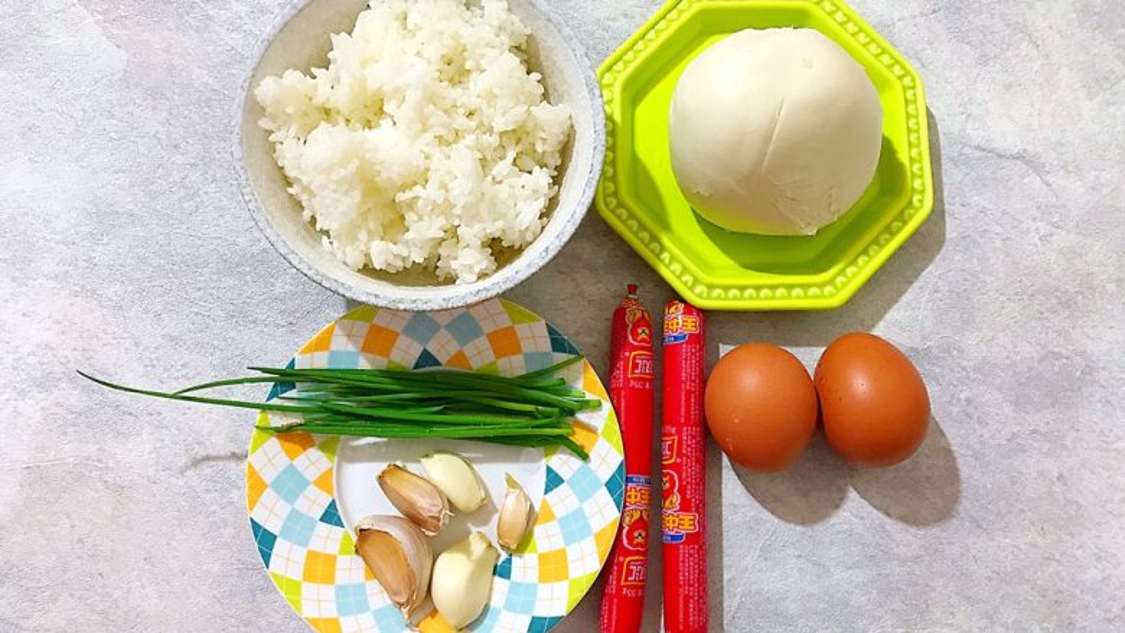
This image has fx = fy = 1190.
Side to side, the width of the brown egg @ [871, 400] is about 43 mm.
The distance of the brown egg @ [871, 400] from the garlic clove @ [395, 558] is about 203 mm.
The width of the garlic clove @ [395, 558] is 26 mm.
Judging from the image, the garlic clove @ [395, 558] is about 40 mm long.
